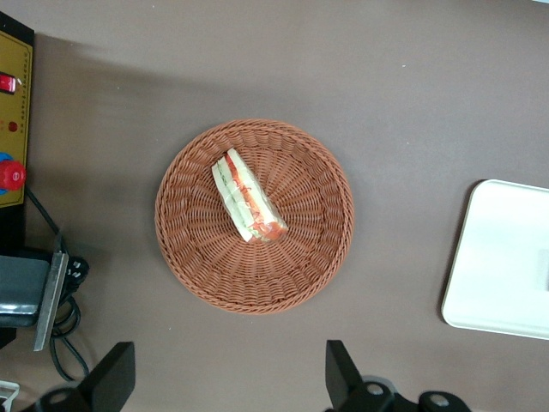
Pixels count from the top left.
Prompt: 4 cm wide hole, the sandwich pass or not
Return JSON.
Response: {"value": false}

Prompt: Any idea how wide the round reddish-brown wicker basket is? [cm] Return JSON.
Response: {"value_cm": 29.3}

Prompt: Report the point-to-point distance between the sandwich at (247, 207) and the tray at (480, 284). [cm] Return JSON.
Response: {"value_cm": 43.9}

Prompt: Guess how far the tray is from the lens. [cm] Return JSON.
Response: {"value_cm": 58.1}

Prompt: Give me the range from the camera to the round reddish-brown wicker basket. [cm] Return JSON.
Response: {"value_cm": 52.8}

